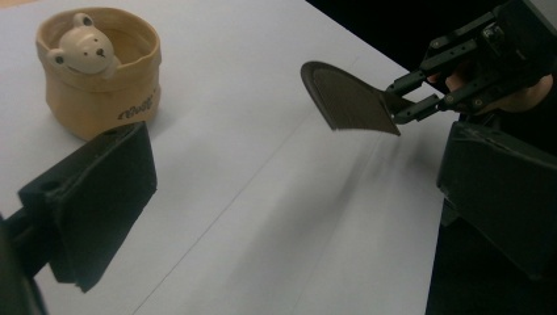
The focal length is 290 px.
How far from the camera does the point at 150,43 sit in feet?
0.759

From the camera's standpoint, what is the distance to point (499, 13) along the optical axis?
244 mm

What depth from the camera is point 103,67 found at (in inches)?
7.00

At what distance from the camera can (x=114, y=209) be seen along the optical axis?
0.068 metres

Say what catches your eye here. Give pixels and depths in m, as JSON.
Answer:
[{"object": "comb", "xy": [348, 99], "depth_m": 0.178}, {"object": "pouch", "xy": [99, 79], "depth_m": 0.188}]

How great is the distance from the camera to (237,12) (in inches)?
16.74

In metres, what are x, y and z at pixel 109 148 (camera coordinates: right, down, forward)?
(-0.039, -0.002, 0.066)

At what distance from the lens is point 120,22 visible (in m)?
0.229

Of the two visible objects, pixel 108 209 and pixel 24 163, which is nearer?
pixel 108 209

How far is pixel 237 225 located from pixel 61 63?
0.541 ft

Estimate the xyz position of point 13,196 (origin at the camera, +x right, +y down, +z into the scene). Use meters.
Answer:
(-0.183, 0.027, 0.196)

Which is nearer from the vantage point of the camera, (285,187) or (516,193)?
(516,193)

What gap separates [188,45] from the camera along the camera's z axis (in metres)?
0.347

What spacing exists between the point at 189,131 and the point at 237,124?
51 mm

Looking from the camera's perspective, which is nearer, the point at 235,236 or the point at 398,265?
the point at 235,236

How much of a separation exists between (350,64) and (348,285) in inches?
13.36

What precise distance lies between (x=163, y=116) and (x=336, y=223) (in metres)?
0.199

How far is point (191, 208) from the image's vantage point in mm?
236
